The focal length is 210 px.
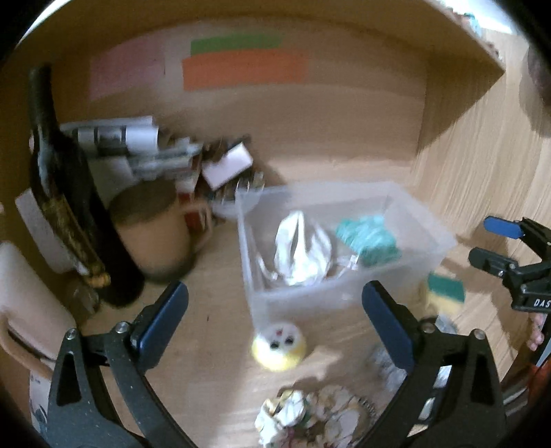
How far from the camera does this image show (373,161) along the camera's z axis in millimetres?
434

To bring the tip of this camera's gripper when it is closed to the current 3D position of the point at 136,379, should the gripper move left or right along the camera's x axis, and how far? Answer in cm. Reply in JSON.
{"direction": "left", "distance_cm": 4.0}

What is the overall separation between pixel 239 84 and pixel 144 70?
0.164 metres

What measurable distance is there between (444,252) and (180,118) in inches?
16.88

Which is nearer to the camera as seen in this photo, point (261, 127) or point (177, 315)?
point (177, 315)

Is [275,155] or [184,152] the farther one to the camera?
[275,155]

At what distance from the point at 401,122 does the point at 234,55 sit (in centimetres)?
37.7

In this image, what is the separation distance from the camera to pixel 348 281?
168 mm

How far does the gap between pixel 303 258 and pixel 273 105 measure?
0.858 ft

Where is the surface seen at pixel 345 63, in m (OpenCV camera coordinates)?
(0.127, -0.289, 0.290)

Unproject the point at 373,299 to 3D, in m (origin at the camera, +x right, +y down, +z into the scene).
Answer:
(0.048, 0.038, 0.092)

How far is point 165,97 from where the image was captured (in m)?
0.263

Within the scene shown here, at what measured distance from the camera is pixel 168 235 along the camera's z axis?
208 mm

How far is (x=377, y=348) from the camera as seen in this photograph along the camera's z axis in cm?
17.6

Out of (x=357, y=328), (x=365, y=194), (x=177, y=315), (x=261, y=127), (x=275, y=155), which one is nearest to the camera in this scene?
(x=177, y=315)

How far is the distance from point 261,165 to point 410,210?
268 mm

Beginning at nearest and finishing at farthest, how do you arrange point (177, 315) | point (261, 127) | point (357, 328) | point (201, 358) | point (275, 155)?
point (177, 315) → point (201, 358) → point (357, 328) → point (261, 127) → point (275, 155)

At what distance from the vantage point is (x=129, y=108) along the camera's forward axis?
0.250 metres

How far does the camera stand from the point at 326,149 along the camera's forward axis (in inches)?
15.46

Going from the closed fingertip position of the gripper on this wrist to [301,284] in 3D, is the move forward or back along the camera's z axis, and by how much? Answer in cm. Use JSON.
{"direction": "forward", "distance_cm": 8.6}

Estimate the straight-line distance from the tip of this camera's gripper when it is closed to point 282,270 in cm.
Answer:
9.0

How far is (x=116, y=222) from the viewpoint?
17.3 centimetres

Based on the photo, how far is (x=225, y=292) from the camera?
23.8 cm

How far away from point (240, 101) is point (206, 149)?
0.098 metres

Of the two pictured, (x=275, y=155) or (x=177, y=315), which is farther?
(x=275, y=155)

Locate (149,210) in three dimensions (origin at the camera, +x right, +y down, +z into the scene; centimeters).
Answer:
(-12.5, -1.2, 18.4)

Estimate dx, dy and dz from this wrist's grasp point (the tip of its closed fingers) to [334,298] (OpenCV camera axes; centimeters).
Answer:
(5.5, 3.7, 5.7)
